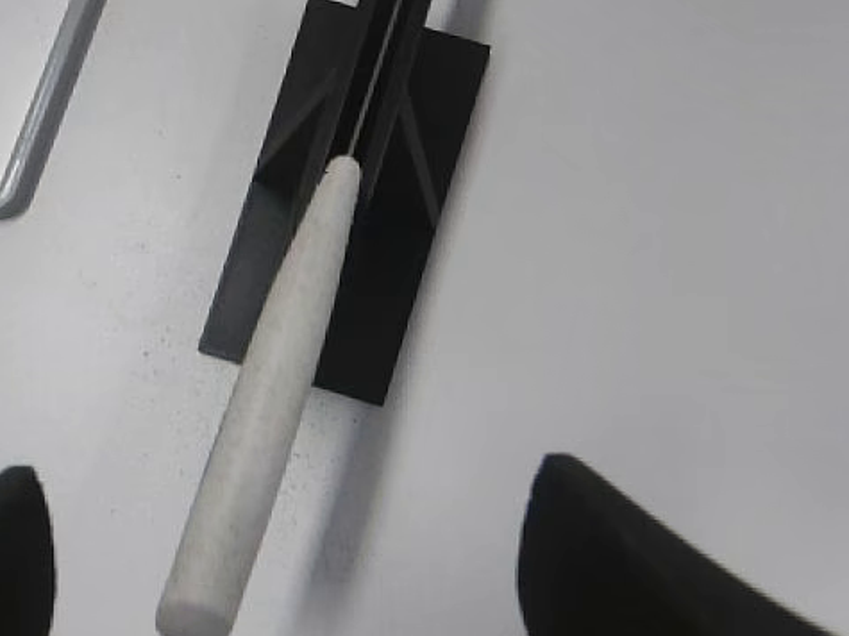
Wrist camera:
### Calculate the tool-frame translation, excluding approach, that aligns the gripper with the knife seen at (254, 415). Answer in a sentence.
Go 0.7 centimeters left and 2.7 centimeters down.

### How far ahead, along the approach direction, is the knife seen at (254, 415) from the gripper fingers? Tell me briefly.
8.4 centimeters ahead.

